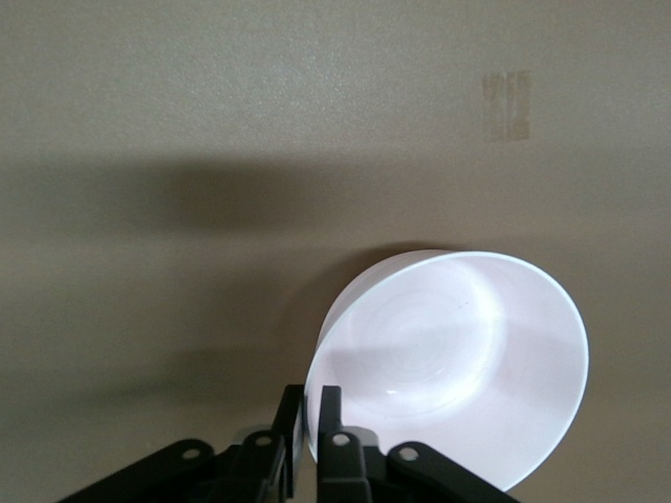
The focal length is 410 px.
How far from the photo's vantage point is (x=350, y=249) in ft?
0.592

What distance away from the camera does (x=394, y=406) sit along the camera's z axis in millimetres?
201

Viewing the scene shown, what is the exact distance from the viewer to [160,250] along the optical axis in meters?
0.166

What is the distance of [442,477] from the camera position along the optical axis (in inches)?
3.91

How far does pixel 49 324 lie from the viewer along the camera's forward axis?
16.7cm

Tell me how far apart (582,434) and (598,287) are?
0.093 m

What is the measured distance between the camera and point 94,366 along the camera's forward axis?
176 mm

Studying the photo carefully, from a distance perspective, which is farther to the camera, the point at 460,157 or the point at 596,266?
the point at 596,266

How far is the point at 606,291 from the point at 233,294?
0.189 meters

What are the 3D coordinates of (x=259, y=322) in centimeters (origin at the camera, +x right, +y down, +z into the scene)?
(-3.6, 3.0, 18.4)

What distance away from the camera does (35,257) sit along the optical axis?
0.520 ft

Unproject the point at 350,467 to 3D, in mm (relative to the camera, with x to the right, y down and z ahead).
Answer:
(3, 53, 102)

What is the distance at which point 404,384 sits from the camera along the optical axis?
20.2 cm

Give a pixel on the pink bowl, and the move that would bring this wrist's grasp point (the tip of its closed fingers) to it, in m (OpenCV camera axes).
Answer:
[451,367], offset (0.067, -0.006, 0.039)

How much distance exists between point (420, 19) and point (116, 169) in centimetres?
13.1

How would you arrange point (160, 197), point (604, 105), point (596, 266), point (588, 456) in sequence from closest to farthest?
1. point (160, 197)
2. point (604, 105)
3. point (596, 266)
4. point (588, 456)

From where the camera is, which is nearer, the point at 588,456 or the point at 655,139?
the point at 655,139

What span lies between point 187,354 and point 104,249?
0.057 meters
